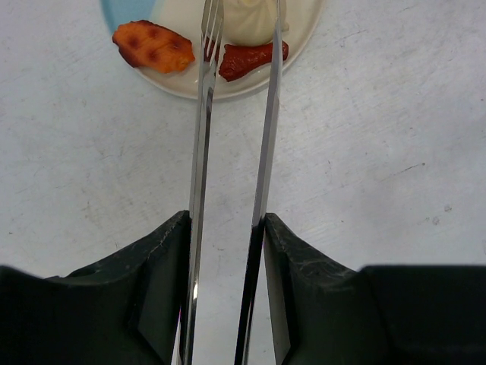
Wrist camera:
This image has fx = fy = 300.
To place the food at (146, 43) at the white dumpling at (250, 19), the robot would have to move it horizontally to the right in the image.
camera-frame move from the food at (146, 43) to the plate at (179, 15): 2.7 centimetres to the right, 3.3 centimetres up and 1.5 centimetres forward
